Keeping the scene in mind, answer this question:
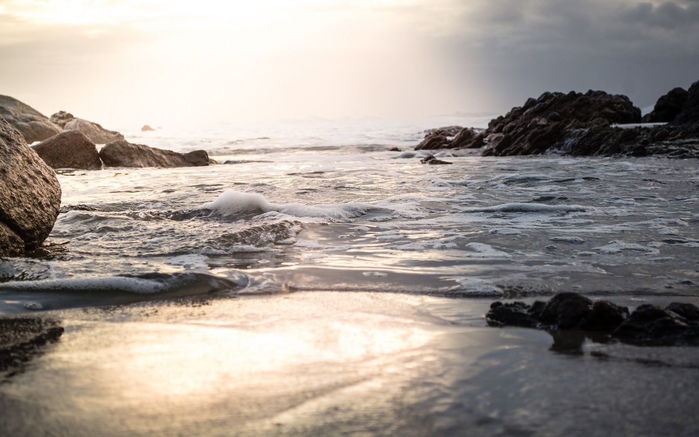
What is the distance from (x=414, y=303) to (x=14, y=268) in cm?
214

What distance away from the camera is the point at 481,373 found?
1590 mm

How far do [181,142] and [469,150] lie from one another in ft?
44.6

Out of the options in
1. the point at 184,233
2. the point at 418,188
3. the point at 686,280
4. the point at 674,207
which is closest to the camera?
the point at 686,280

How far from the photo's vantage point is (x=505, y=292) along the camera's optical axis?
8.18ft

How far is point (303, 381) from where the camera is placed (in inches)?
60.5

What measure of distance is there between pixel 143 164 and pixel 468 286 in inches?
386

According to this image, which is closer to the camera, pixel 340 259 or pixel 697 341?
pixel 697 341

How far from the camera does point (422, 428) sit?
4.21ft

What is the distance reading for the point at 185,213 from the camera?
479 centimetres

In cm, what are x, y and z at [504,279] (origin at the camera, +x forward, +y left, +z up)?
(268, -79, -31)

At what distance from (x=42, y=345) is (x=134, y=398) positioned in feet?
2.04

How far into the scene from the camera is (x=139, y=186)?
7.23m

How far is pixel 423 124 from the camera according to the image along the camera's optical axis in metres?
54.2

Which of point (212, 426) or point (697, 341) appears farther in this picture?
point (697, 341)

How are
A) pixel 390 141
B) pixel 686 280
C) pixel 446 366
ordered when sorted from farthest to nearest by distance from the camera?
pixel 390 141 > pixel 686 280 > pixel 446 366

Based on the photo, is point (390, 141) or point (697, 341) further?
point (390, 141)

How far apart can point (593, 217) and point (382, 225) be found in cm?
183

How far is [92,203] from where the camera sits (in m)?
5.52

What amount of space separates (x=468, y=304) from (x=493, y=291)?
0.78 feet

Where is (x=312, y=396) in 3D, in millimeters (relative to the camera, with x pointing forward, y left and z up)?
(1446, 102, -493)

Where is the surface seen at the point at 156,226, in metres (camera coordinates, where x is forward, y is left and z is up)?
(4.10, 1.51, -0.06)

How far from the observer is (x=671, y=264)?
2.92 meters
